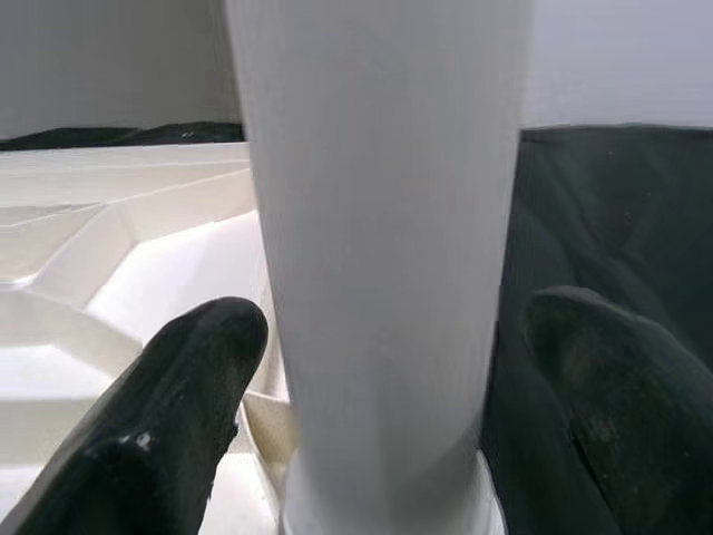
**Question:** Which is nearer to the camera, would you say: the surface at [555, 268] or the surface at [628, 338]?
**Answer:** surface at [628, 338]

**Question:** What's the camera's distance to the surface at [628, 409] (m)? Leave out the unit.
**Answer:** 0.066

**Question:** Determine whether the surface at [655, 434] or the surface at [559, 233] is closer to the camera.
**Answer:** surface at [655, 434]

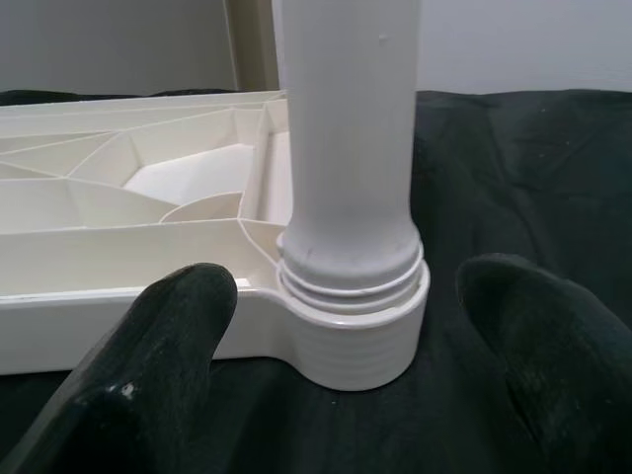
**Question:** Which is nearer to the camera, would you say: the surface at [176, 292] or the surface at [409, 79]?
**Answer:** surface at [176, 292]

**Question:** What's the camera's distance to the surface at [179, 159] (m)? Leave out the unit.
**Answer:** 0.313

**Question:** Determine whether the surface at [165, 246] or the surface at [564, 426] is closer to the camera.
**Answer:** surface at [564, 426]

